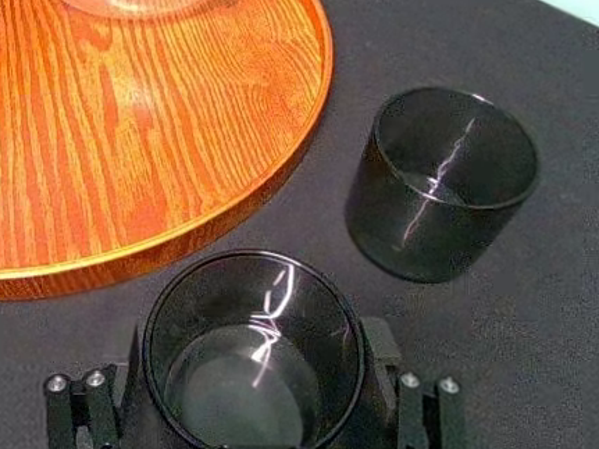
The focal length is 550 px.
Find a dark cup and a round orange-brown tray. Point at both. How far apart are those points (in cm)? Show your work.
Dark cup: at (446, 171), depth ≈ 26.4 cm
Round orange-brown tray: at (89, 148), depth ≈ 27.7 cm
Gap across the image ≈ 17.6 cm
Depth gap = 27.7 - 26.4 = 1.3 cm
Distance = √(gap across the image² + depth gap²) = √(17.6² + 1.3²) = 17.6 cm
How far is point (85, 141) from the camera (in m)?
0.280
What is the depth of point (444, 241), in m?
0.212
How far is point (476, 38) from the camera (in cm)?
34.9
